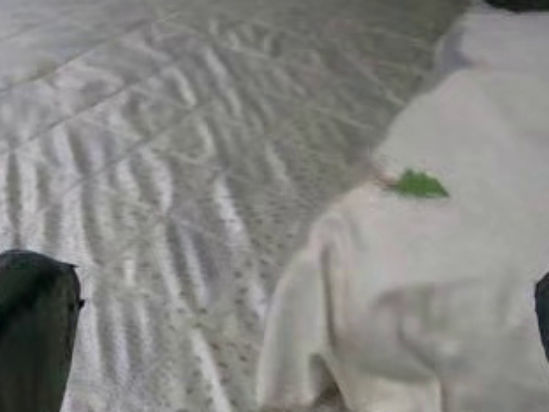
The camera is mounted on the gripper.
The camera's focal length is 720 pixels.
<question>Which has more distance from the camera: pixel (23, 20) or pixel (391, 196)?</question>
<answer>pixel (23, 20)</answer>
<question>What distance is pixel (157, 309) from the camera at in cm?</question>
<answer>58.2 cm</answer>
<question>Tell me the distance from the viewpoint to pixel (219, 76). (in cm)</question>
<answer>90.5 cm</answer>
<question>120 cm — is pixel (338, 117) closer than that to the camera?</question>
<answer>yes</answer>
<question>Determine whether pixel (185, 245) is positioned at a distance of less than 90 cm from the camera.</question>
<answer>yes</answer>
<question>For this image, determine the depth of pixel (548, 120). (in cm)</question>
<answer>58.5 cm</answer>
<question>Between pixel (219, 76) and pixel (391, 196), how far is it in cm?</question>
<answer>43.9 cm</answer>
